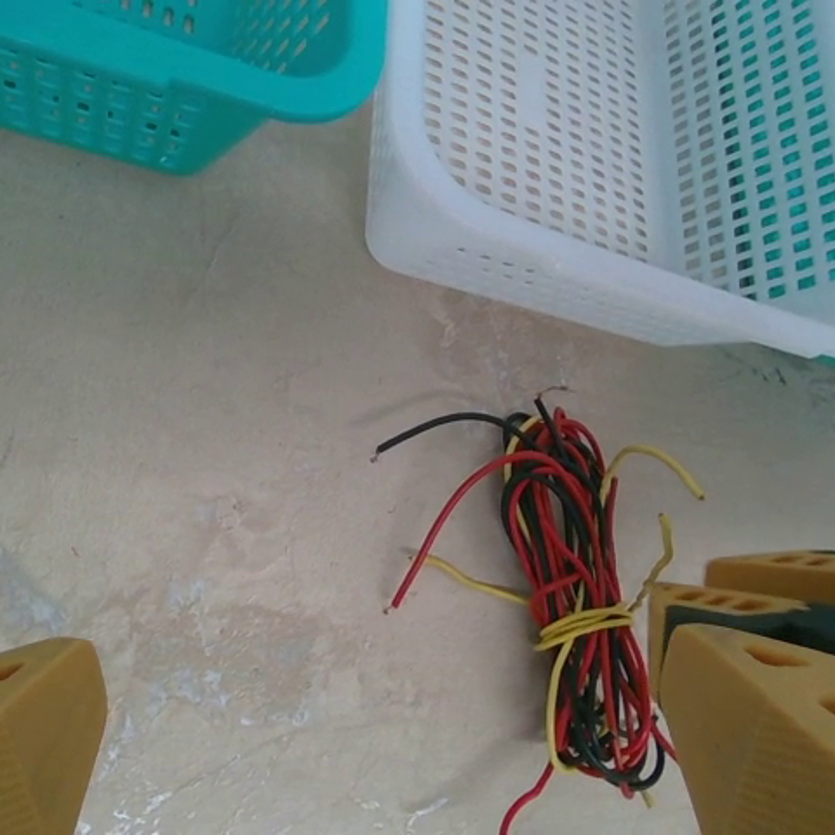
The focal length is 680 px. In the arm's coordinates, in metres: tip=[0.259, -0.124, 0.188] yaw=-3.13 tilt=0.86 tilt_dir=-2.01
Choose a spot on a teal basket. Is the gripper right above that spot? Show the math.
Teal basket: at (146, 82)
Where the gripper would land: (158, 633)
Offset right in the picture: about -0.034 m
Offset up in the picture: about 0.141 m
Picture right, in the arm's axes = (cos(yaw), sin(yaw)) = (cos(-3.13), sin(-3.13)) = (-1.000, -0.012)
Picture up, in the arm's axes = (-sin(yaw), cos(yaw)) = (0.012, -1.000)
Move = offset right * picture right + offset up * picture up = -0.034 * (-1.000, -0.012) + 0.141 * (0.012, -1.000) = (0.036, -0.141) m
Target = tip + move = (0.259, -0.124) + (0.036, -0.141) = (0.295, -0.265) m
Distance to move = sqrt(0.036^2 + (-0.141)^2) = 0.146 m
Lined up (within 0.02 m)? 0.146 >= 0.02, so no
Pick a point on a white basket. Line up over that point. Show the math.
White basket: at (642, 169)
Where the gripper would land: (158, 633)
Offset right in the picture: about 0.256 m
Offset up in the picture: about 0.268 m
Picture right, in the arm's axes = (cos(yaw), sin(yaw)) = (cos(-3.13), sin(-3.13)) = (-1.000, -0.012)
Picture up, in the arm's axes = (-sin(yaw), cos(yaw)) = (0.012, -1.000)
Move = offset right * picture right + offset up * picture up = 0.256 * (-1.000, -0.012) + 0.268 * (0.012, -1.000) = (-0.253, -0.271) m
Target = tip + move = (0.259, -0.124) + (-0.253, -0.271) = (0.006, -0.395) m
Distance to move = sqrt((-0.253)^2 + (-0.271)^2) = 0.371 m
Lined up already (within 0.02 m)? 0.371 >= 0.02, so no
